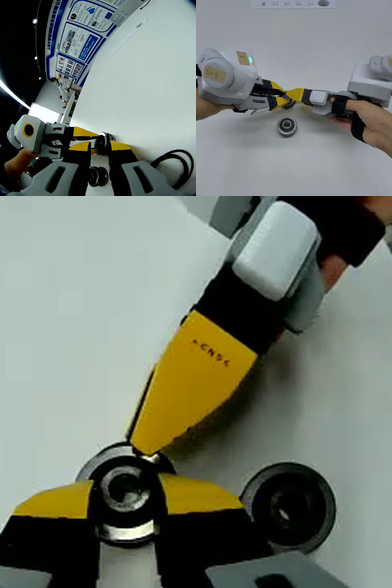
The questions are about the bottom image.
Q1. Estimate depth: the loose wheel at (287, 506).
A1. 12.6 centimeters.

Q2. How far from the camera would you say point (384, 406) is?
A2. 18.2 centimeters.

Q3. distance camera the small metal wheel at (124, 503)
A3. 12.3 centimeters.

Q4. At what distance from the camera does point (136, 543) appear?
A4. 12.2 centimeters.

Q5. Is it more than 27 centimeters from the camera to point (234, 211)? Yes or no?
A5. No.

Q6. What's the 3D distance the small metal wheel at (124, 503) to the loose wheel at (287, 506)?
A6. 6.2 centimeters.

